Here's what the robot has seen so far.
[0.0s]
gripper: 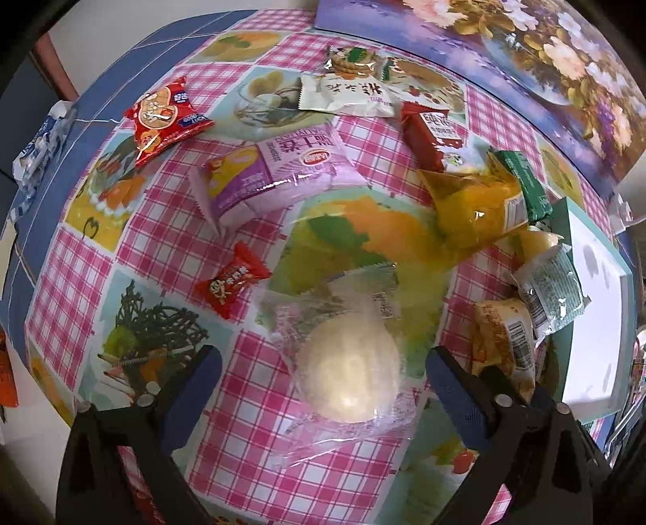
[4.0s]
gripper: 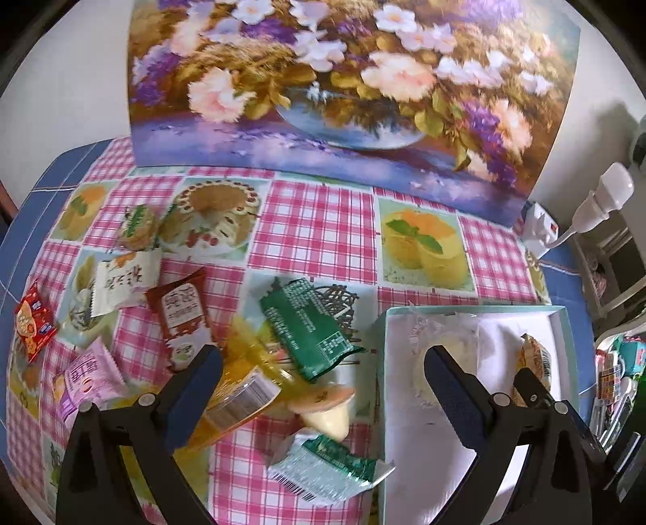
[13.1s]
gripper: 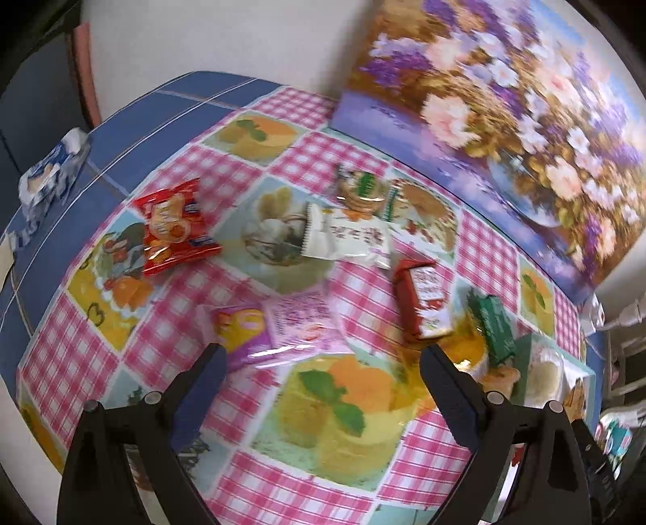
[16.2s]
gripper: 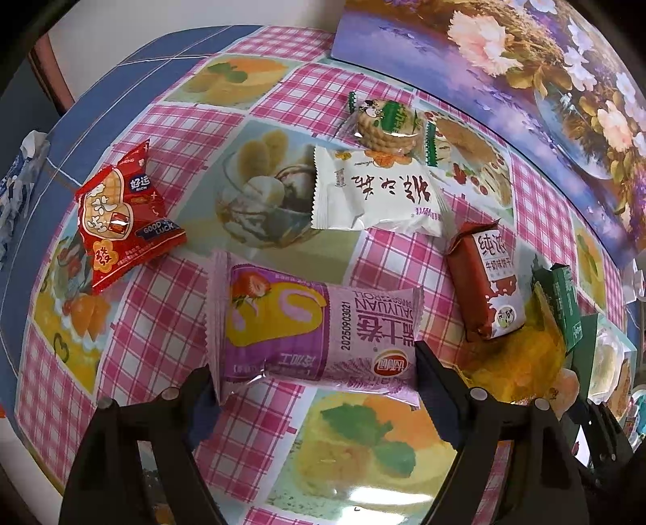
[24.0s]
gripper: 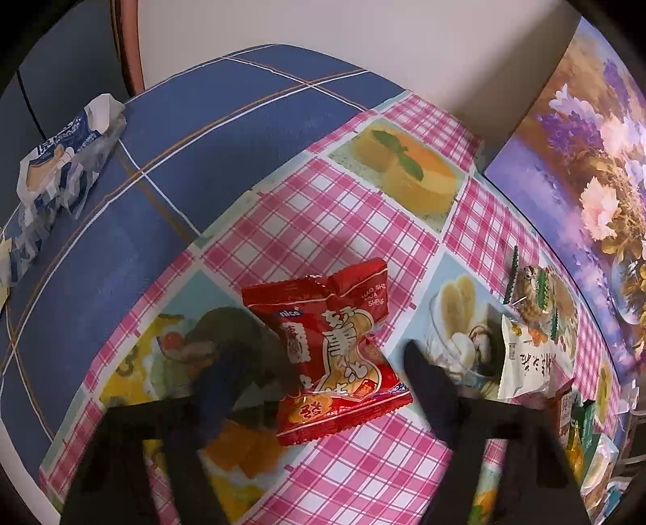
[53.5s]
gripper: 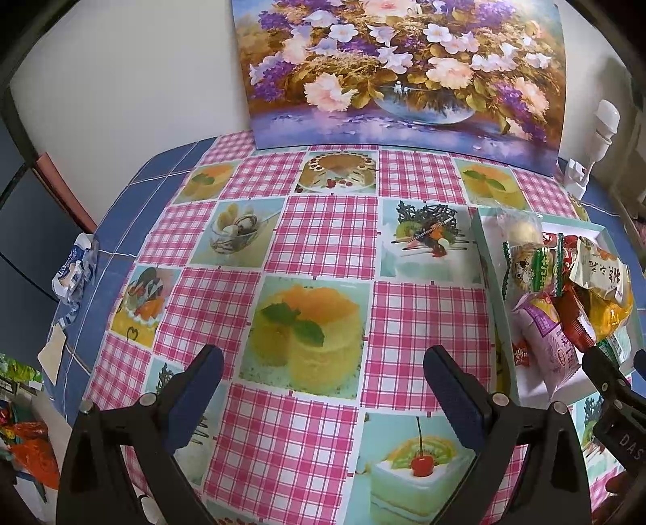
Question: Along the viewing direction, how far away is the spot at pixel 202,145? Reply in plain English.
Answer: Its depth is about 50.2cm.

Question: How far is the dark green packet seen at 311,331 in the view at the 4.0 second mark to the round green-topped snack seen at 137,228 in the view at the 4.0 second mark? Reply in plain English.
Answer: Looks like 20.4cm.

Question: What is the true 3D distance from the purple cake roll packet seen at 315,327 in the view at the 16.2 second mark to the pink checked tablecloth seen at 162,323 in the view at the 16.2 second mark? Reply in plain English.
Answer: Around 9.5cm, point to point.

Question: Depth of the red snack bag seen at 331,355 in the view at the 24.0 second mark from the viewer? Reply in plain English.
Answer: Maybe 9.7cm.

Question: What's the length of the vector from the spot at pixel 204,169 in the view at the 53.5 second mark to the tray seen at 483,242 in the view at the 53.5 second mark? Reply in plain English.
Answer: Close to 49.2cm.

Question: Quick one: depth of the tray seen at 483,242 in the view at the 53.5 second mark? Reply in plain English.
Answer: The tray seen at 483,242 in the view at the 53.5 second mark sits about 22.4cm away.

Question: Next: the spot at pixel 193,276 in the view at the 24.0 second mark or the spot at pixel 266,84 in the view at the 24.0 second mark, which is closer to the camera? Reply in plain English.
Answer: The spot at pixel 193,276 in the view at the 24.0 second mark is the nearer one.

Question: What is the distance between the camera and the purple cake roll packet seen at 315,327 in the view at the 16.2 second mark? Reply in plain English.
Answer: 8.7cm or so.

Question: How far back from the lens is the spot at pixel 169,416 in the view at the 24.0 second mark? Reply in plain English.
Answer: 5.9cm or so.

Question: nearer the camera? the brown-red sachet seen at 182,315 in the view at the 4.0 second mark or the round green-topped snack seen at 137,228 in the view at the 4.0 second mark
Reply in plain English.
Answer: That's the brown-red sachet.

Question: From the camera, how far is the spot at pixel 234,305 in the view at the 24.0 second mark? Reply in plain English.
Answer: I'd estimate 13.4cm.

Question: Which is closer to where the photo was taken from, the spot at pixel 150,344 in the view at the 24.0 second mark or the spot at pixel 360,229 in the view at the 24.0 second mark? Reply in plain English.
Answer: The nearer one is the spot at pixel 150,344 in the view at the 24.0 second mark.

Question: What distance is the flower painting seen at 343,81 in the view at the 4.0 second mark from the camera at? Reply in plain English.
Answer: I'd estimate 19.8cm.

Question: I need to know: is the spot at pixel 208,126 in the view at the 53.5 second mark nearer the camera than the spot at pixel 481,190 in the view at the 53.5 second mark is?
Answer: Nope.

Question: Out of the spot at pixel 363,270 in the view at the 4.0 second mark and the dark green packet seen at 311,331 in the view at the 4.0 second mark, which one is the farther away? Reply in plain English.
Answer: My answer is the spot at pixel 363,270 in the view at the 4.0 second mark.

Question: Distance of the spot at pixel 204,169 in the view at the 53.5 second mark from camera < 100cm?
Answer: Yep.

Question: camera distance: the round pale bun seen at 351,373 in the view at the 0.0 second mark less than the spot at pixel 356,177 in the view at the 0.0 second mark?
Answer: Yep.

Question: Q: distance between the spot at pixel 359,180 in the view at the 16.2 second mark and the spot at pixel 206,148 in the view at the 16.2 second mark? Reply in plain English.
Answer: approx 11.7cm

